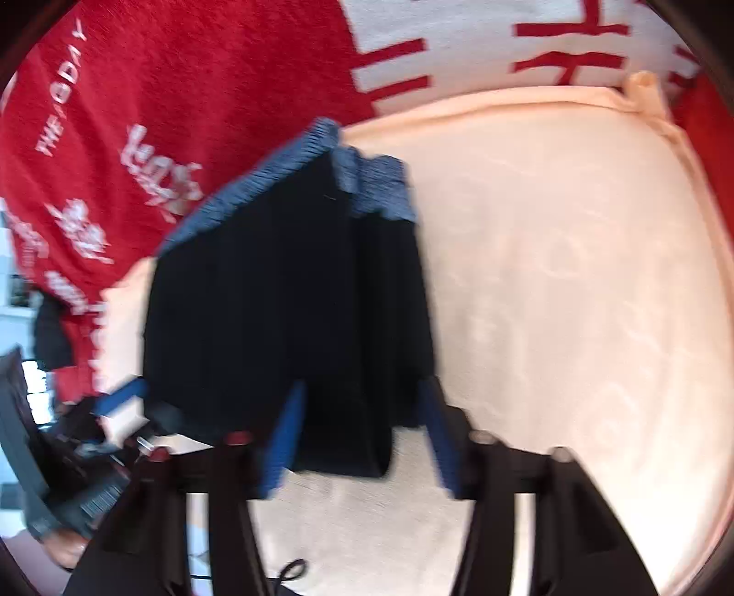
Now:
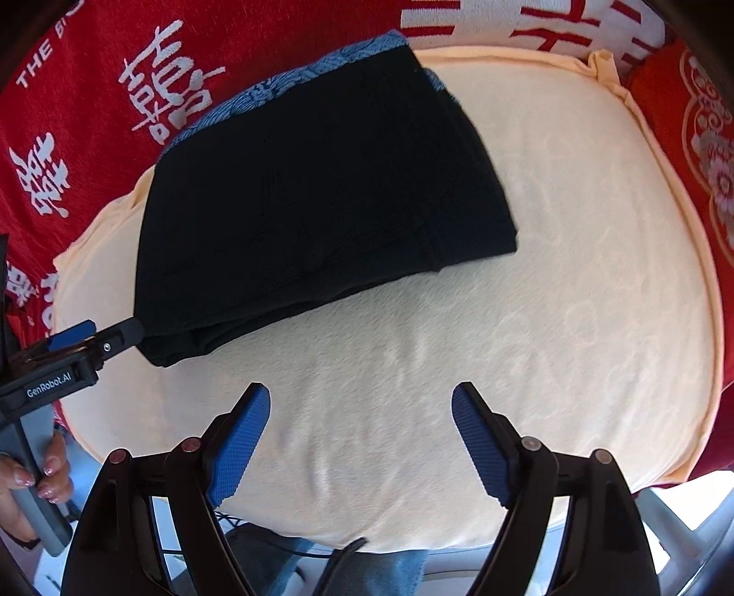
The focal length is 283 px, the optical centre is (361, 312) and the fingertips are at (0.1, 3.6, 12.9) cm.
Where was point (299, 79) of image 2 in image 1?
[240, 201]
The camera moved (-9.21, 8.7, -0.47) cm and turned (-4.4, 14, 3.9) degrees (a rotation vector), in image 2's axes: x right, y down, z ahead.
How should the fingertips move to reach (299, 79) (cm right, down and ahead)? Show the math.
In image 1: (240, 201)
Lens distortion: noticeable, but triangulation still works here
Corrected for the turn = (240, 201) rotated by (4.4, -14, -3.9) degrees = (130, 167)
Parallax in x = 130 - 299 = -169 px
Pixels from centre = 130 - 361 = -231 px
Depth = (focal length * move right - pixels from centre * move ahead) / parallax = (283 * (-9.21) - (-231) * (-0.47)) / (-169) = (-2606.43 - 108.57) / (-169) = -2715 / (-169) = 16.1 cm
Right of the camera ~ -4.8 cm
Down from the camera ~ -18.4 cm
Offset = (right, down, depth) - fingertips = (-4.8, -18.4, 16.1) - (0.1, 3.6, 12.9) = (-4.9, -22.0, 3.2) cm
Would the fingertips close on that exact spot? no
